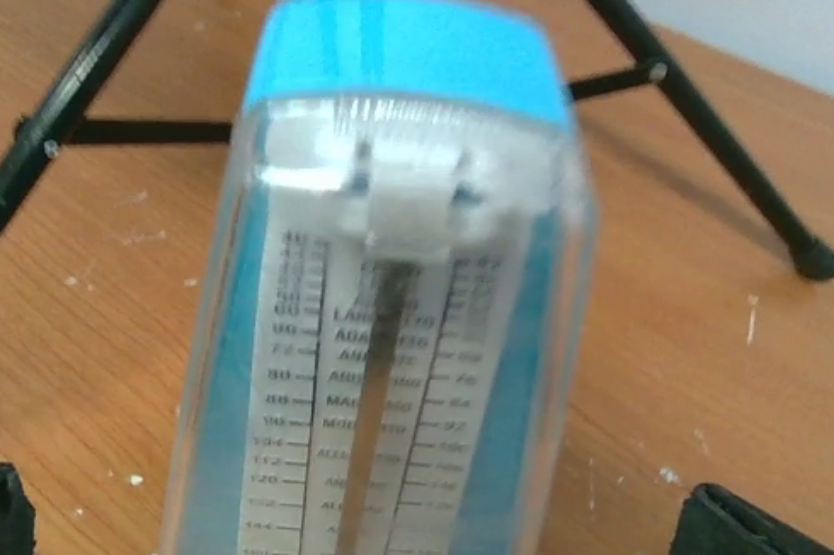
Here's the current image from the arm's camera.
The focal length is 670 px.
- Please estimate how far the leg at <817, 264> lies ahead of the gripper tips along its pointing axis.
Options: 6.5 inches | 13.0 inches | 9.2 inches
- 9.2 inches
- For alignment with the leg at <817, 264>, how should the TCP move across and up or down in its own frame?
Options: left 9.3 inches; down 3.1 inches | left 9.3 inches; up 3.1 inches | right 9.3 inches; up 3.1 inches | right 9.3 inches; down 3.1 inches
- right 9.3 inches; down 3.1 inches
